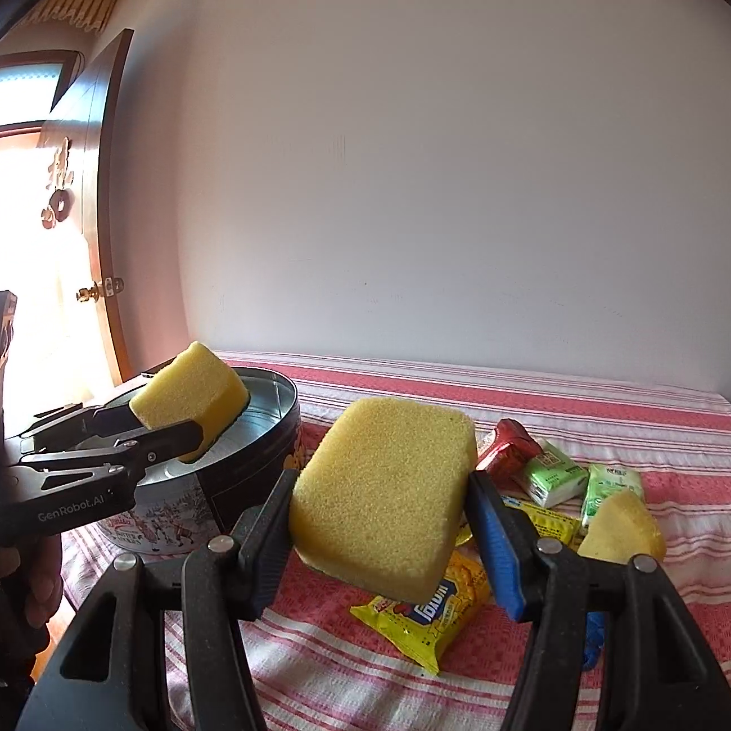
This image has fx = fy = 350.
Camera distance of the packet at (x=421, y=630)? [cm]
14.9
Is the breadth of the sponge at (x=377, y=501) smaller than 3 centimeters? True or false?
False.
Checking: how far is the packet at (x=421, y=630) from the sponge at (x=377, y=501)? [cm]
11.0
